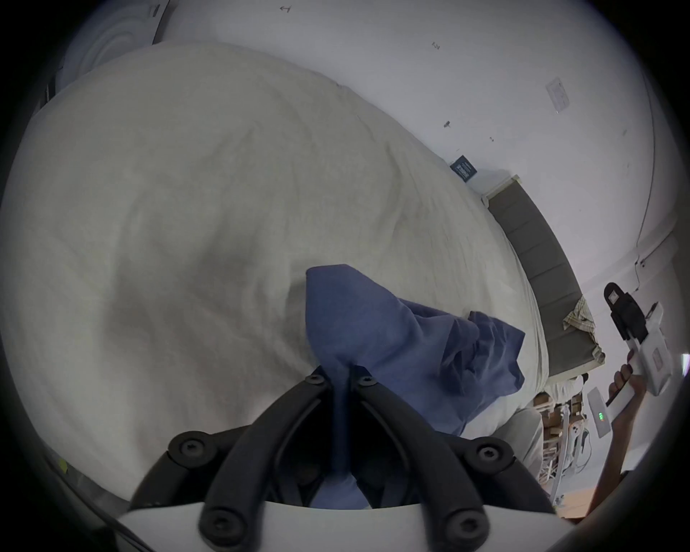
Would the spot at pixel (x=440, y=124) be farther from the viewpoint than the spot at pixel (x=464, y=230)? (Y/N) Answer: Y.
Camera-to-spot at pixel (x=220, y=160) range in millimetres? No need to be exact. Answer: 153 mm.
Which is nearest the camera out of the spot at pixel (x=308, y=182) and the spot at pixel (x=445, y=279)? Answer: The spot at pixel (x=308, y=182).
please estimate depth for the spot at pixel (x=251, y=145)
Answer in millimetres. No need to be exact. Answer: 182 mm.
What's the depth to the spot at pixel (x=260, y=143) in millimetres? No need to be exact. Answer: 190 mm.
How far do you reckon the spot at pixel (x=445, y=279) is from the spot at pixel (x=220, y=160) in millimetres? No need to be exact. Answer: 336 mm.
